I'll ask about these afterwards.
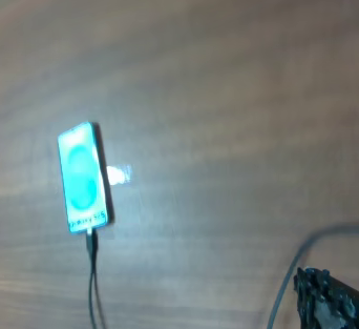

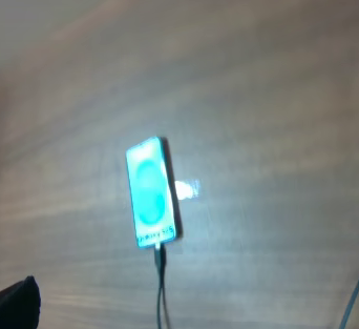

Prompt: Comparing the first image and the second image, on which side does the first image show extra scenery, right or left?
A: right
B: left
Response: A

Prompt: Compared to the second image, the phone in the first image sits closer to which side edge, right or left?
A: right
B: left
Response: B

